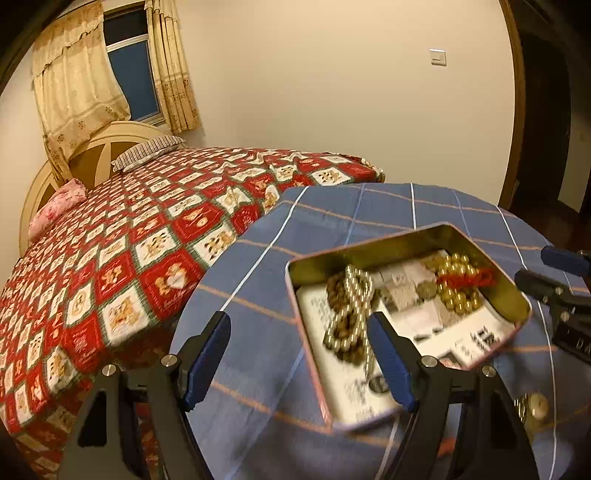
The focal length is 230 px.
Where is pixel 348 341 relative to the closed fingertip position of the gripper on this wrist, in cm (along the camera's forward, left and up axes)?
(2.8, -3.8, -3.1)

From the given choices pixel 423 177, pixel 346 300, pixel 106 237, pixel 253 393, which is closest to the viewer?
pixel 253 393

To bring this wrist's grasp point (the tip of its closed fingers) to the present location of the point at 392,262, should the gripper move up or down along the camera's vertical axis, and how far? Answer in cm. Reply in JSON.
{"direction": "up", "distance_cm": 2.5}

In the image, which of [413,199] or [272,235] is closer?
[272,235]

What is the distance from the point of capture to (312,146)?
5.473ft

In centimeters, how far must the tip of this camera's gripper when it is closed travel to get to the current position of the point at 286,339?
7.6

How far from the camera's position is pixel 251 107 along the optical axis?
1830 millimetres

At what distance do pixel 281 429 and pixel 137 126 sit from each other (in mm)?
2263

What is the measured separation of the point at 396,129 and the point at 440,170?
365mm

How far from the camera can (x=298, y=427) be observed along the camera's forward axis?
0.130 m

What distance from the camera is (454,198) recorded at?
34.6cm

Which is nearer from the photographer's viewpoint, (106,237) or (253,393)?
(253,393)

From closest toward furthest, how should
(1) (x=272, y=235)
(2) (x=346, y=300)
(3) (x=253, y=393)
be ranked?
(3) (x=253, y=393) → (2) (x=346, y=300) → (1) (x=272, y=235)

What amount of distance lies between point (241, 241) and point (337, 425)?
261mm

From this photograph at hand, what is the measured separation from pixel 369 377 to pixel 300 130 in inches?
72.90

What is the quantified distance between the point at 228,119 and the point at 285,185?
2216 millimetres

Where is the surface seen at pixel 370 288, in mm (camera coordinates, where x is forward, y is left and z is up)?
(194, -65, -31)

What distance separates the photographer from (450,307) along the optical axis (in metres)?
0.186

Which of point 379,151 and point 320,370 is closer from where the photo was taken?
point 320,370

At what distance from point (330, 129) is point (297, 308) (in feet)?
5.333

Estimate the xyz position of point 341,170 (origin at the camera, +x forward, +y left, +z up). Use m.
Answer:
(0.517, -0.107, 0.204)

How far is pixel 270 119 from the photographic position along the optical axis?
1.769 m

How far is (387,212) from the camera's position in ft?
1.091

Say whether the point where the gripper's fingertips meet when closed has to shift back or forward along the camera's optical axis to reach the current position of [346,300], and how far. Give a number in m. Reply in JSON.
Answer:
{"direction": "forward", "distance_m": 0.061}

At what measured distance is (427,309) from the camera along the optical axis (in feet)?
0.640

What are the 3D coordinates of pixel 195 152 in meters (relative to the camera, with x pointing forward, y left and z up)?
(1.130, 0.591, 0.593)

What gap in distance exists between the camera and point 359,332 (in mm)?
162
